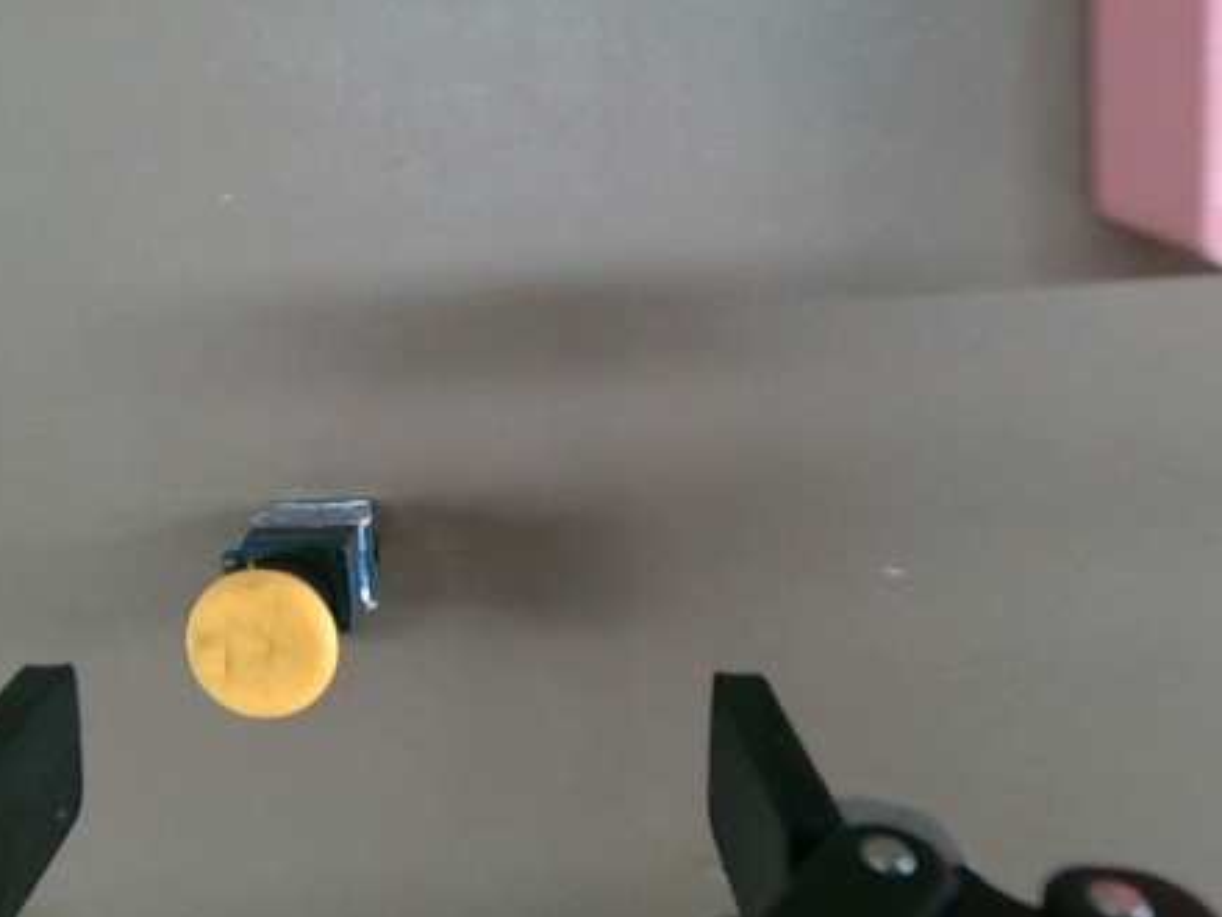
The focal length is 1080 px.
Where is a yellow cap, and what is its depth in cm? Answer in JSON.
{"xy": [262, 637], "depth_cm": 26.6}
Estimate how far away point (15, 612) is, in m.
0.355
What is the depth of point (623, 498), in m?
0.337
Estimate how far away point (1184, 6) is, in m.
0.255
